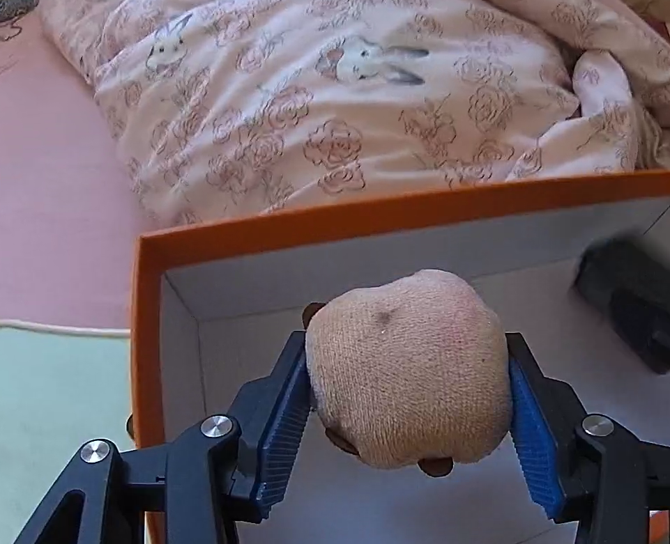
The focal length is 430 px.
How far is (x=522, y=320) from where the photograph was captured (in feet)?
0.599

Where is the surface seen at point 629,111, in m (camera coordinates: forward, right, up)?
(0.240, 0.211, 0.115)

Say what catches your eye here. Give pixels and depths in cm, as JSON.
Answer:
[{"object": "peach knitted ball", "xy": [407, 370], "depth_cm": 9.5}, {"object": "pink rose-print duvet", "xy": [335, 69], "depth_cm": 27.4}, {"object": "orange box", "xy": [335, 219], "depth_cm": 13.8}]

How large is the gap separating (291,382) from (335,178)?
19.7cm

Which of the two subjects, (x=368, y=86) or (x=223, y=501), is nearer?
(x=223, y=501)

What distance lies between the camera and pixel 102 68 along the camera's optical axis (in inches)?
14.85

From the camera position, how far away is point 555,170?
0.254 meters

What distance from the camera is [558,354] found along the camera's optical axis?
0.174 metres

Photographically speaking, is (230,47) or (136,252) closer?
(136,252)

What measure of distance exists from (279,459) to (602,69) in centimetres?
37.1

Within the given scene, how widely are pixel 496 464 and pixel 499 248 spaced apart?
0.091 metres

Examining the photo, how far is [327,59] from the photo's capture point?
0.909 feet

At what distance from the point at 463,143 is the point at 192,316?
0.216 meters

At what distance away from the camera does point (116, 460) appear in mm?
72

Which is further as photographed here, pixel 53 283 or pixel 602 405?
pixel 53 283

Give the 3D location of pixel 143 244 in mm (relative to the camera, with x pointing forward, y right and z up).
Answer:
(124, -60, 7)

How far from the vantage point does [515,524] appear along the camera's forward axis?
0.455ft

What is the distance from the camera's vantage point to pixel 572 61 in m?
0.322
